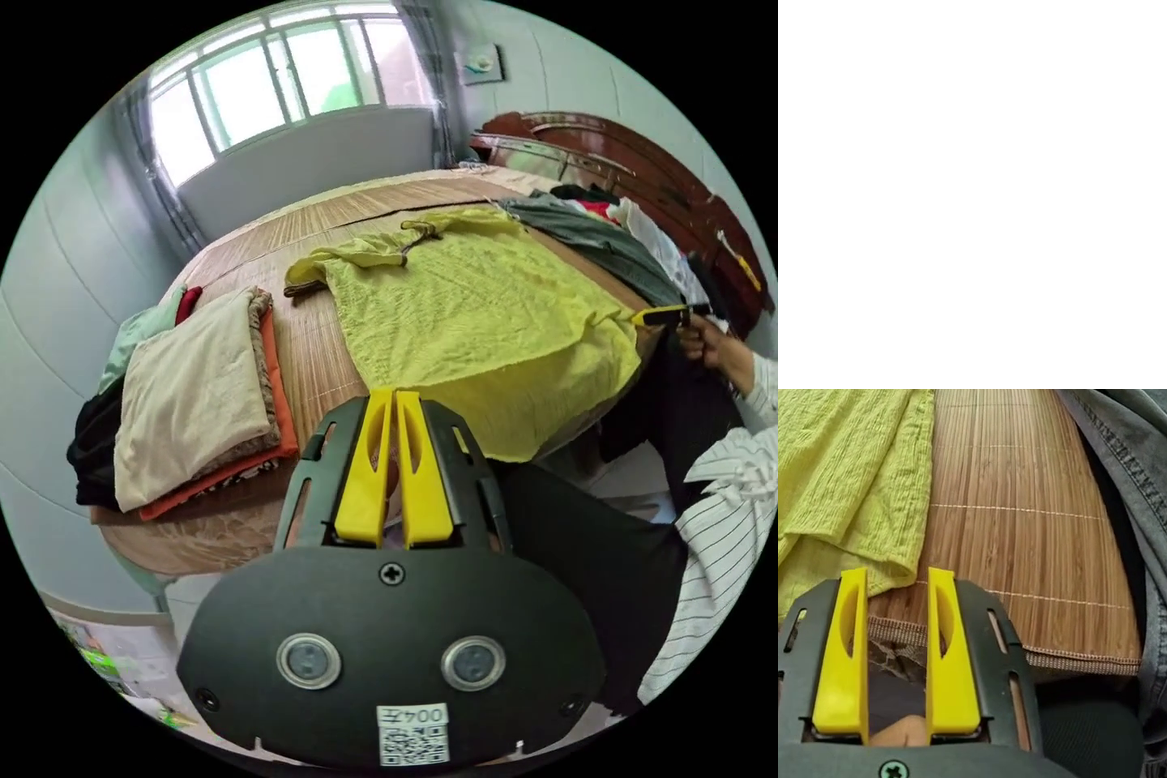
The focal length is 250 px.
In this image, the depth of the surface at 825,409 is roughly 25.7 cm.
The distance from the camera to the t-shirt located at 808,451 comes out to 20.8 cm.
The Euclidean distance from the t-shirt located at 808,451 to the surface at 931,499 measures 15.4 cm.
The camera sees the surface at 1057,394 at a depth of 24.6 cm.
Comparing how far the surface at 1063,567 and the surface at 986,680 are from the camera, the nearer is the surface at 986,680.
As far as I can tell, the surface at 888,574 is 18.6 cm from the camera.
